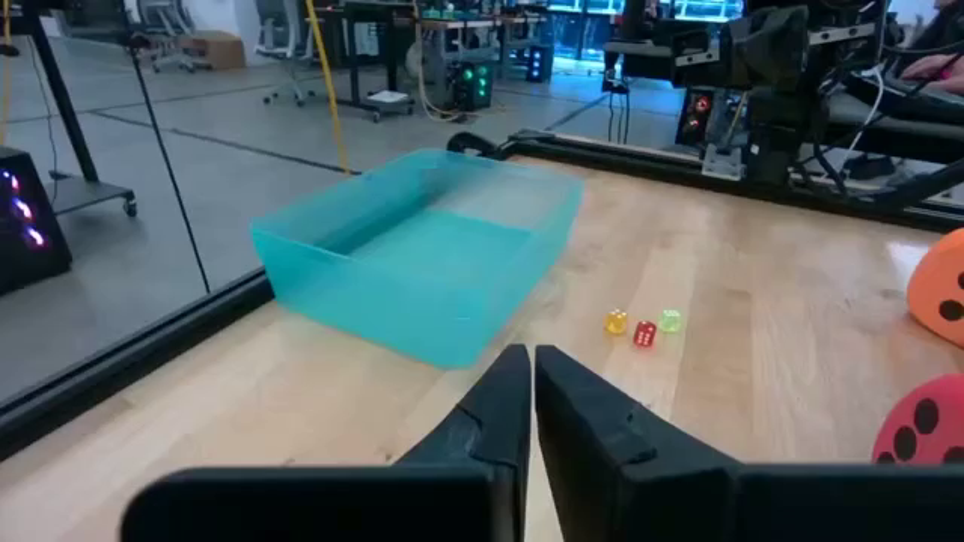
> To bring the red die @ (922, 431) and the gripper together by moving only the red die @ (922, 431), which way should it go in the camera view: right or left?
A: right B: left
B
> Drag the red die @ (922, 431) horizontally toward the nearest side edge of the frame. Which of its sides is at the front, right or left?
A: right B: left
A
